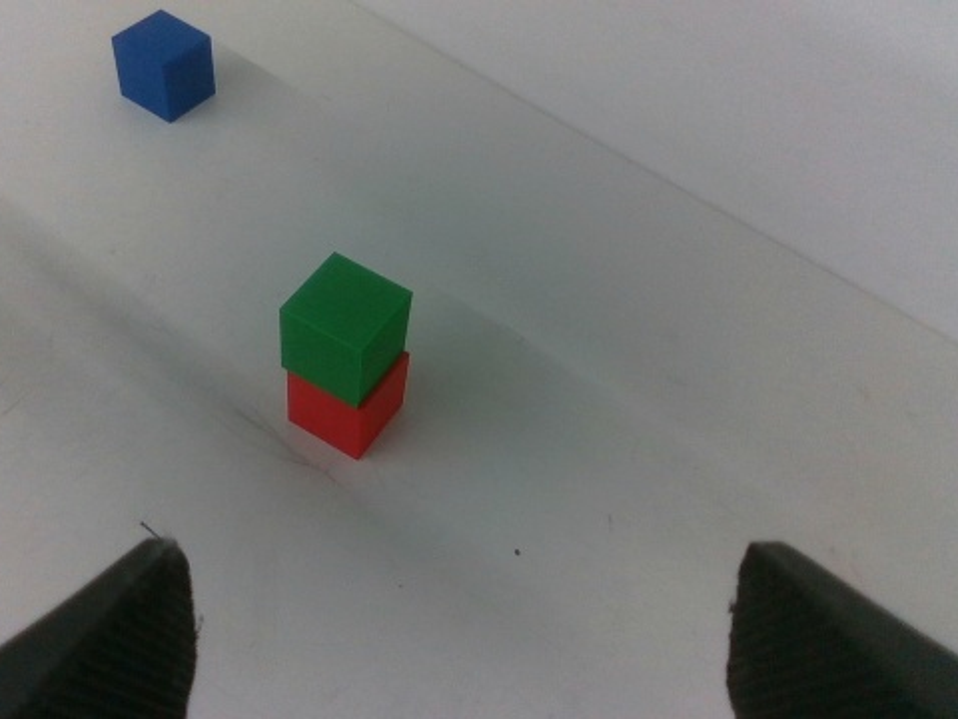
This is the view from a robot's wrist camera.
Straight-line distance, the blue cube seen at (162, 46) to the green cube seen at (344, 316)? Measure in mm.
The estimated distance from the green cube seen at (344, 316) to the blue cube seen at (162, 46) is 312 mm.

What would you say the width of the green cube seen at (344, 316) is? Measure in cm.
The estimated width of the green cube seen at (344, 316) is 6.5 cm.

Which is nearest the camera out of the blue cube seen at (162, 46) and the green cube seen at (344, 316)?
In the comparison between the blue cube seen at (162, 46) and the green cube seen at (344, 316), the closer to the camera is the green cube.

